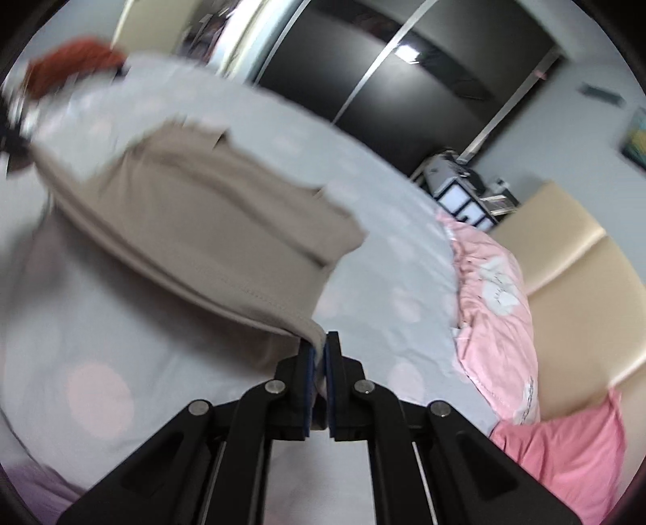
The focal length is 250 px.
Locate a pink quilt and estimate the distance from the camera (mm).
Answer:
(497, 307), 528 mm

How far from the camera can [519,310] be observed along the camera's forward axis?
0.56 metres

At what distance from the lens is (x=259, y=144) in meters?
0.51

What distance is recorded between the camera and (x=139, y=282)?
0.712ft

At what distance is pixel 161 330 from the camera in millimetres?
205

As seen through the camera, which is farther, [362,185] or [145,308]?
[362,185]

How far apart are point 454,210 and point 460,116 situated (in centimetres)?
90.3

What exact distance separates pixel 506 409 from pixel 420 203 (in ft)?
2.24

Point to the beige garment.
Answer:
(193, 214)

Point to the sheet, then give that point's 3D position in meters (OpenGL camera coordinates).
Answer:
(380, 250), at (0.116, 0.040, -0.466)

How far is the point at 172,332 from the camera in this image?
21.1 cm

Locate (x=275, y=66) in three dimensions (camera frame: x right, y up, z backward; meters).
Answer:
(-0.331, 1.530, -1.356)

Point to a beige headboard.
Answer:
(573, 259)

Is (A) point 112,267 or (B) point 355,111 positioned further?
(B) point 355,111

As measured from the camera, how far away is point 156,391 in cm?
17.1

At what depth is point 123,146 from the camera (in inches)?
12.16

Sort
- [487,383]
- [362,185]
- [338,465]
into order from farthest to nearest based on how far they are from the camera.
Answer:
1. [362,185]
2. [487,383]
3. [338,465]

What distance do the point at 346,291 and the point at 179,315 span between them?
229mm

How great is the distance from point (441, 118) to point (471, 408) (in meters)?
1.79

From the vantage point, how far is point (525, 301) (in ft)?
1.97

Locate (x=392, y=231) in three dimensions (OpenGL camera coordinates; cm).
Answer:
(16.4, 9.2, -54.1)
